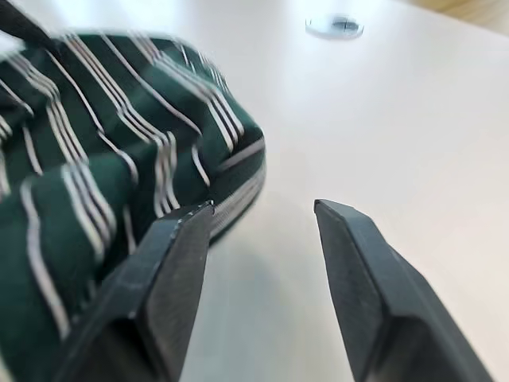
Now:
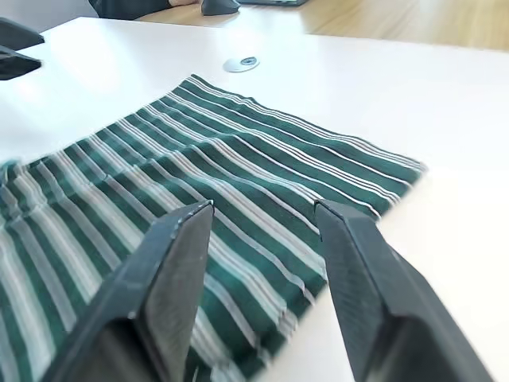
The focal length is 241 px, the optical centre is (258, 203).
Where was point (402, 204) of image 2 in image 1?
out of view
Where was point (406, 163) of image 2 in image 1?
out of view
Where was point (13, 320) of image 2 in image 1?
out of view
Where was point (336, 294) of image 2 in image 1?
on the gripper
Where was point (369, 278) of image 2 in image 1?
on the gripper
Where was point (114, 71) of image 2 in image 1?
out of view
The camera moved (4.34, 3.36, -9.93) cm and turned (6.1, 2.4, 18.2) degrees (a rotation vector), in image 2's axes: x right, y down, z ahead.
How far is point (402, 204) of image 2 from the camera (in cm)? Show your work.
In image 1: out of view, so can't triangulate
Depth by eye ≈ 17.6 cm
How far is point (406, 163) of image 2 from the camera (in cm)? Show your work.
In image 1: out of view, so can't triangulate
Depth by eye ≈ 20.0 cm
